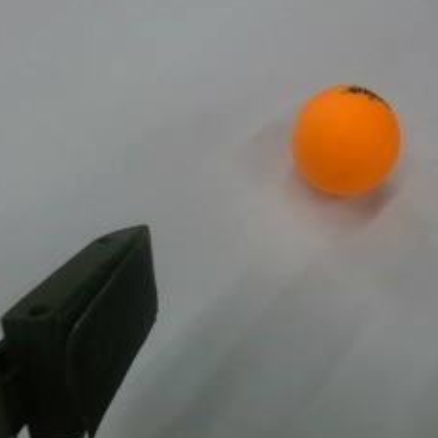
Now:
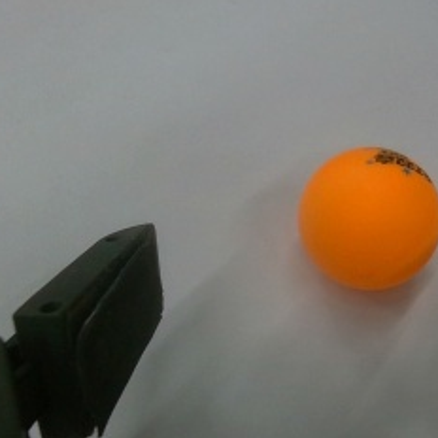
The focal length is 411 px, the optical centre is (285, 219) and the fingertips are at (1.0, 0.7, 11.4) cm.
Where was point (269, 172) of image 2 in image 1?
[265, 119]
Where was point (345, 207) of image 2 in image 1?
[326, 126]
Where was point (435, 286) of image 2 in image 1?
[399, 200]
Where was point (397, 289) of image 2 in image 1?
[367, 193]
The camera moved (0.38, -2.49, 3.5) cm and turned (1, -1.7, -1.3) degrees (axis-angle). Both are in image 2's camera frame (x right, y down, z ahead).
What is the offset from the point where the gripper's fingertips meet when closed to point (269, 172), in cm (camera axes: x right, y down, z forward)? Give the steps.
Same point in image 1: (265, 119)
Lens distortion: small
Without the rotation = (265, 119) rotated by (-1, 1.7, 1.3) degrees = (279, 126)
Shift in y = 126 - 172 = -46 px
Pixels from centre = 126 - 219 = -93 px
Depth = (focal length * move down - pixels from centre * move ahead) / shift = (411 * (-2.49) - (-93) * 3.5) / (-46) = (-1023.39 - (-325.5)) / (-46) = -697.89 / (-46) = 15.2 cm
Right of the camera = (x - centre x) * depth / focal length = (269 - 285) * 15.2 / 411 = -0.6 cm
Down from the camera = (y - centre y) * depth / focal length = (172 - 219) * 15.2 / 411 = -1.7 cm
Offset = (right, down, depth) - fingertips = (-0.6, -1.7, 15.2) - (1.0, 0.7, 11.4) = (-1.6, -2.4, 3.8) cm
Between the fingers? no
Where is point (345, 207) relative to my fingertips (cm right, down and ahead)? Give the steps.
Same point in image 1: (326, 126)
Lens distortion: small
Without the rotation = (326, 126) rotated by (-1, 1.7, 1.3) degrees = (340, 134)
Shift in y = 134 - 207 = -73 px
Pixels from centre = 134 - 219 = -85 px
Depth = (focal length * move down - pixels from centre * move ahead) / shift = (411 * (-2.49) - (-85) * 3.5) / (-73) = (-1023.39 - (-297.5)) / (-73) = -725.89 / (-73) = 9.9 cm
Right of the camera = (x - centre x) * depth / focal length = (345 - 285) * 9.9 / 411 = 1.4 cm
Down from the camera = (y - centre y) * depth / focal length = (207 - 219) * 9.9 / 411 = -0.3 cm
Offset = (right, down, depth) - fingertips = (1.4, -0.3, 9.9) - (1.0, 0.7, 11.4) = (0.4, -1.0, -1.5) cm
Between the fingers? maybe
